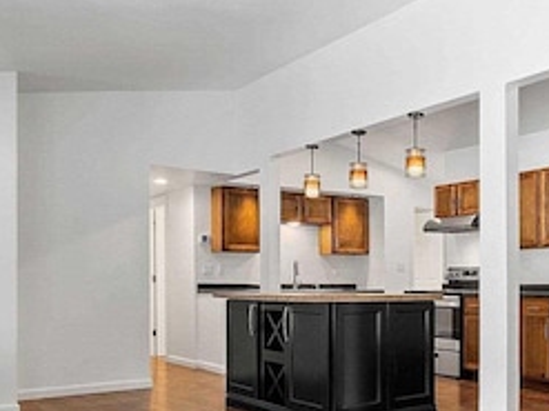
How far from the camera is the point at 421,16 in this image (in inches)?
196

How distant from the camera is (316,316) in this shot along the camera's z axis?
4.93 meters

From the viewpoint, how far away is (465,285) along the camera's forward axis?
26.3 feet

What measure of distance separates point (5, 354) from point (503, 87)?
13.8 feet

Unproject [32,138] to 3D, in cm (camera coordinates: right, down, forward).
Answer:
(-207, -55, 708)

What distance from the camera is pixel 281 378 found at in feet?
17.5

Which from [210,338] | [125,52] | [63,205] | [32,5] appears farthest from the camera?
[210,338]

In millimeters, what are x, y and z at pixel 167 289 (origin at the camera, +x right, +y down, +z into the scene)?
(-1317, 1105, 9736)

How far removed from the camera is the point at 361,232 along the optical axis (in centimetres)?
960

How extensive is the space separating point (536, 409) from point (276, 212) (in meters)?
3.12

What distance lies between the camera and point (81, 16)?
5.17 m

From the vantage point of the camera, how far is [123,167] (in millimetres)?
7339

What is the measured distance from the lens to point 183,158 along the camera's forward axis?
7.51 m

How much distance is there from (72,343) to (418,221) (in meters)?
4.84

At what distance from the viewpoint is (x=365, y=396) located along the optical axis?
483 centimetres

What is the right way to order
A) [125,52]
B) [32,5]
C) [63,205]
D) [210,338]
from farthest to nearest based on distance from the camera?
[210,338], [63,205], [125,52], [32,5]

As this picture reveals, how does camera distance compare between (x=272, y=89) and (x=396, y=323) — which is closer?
(x=396, y=323)

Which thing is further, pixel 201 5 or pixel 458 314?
pixel 458 314

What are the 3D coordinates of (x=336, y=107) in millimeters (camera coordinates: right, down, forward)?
(513, -758, 5943)

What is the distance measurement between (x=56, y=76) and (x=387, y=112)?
2.85 metres

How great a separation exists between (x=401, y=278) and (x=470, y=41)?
5.49 metres

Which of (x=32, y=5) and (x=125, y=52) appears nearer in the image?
(x=32, y=5)

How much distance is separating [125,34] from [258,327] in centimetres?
228
